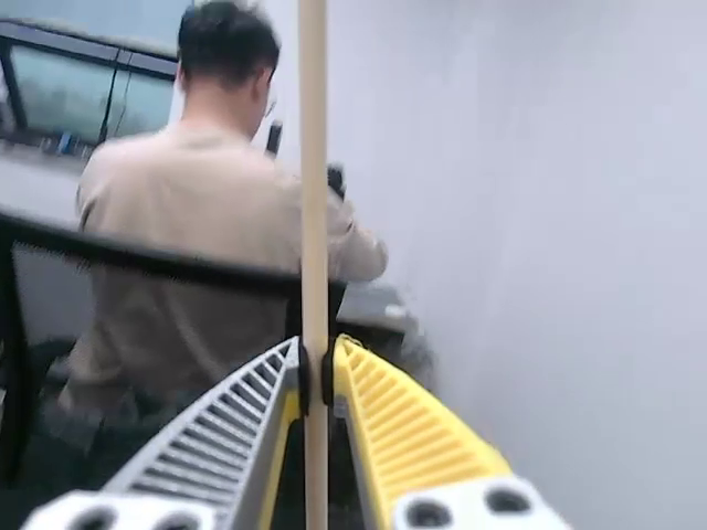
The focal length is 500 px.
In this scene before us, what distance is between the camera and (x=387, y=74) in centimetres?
173.2

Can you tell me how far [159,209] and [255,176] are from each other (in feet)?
0.45

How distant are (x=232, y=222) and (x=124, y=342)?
0.21m

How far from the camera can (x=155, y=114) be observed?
2356mm

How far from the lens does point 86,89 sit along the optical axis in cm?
232.9

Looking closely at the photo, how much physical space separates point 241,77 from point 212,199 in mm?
207

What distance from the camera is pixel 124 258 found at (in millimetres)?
572

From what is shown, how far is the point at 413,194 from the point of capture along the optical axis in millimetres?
1779

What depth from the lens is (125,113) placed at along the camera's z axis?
234.8cm

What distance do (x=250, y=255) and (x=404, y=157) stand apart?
1.19 m

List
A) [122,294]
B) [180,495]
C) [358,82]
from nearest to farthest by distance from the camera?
[180,495] < [122,294] < [358,82]

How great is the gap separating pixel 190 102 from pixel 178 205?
18.9 cm

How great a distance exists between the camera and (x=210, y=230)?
682 mm

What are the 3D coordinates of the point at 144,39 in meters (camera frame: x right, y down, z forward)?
(-0.907, -1.008, 2.317)

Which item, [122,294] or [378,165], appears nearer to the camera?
[122,294]

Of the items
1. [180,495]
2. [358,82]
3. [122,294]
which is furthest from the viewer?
[358,82]

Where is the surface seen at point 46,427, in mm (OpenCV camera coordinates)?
(-372, 214, 636)

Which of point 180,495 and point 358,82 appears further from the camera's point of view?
point 358,82

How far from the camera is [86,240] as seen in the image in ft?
1.83

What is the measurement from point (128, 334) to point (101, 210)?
17.2cm

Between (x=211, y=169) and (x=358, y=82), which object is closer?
(x=211, y=169)

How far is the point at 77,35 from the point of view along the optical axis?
2295 mm

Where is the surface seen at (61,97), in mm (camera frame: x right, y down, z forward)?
(-1294, -743, 2328)
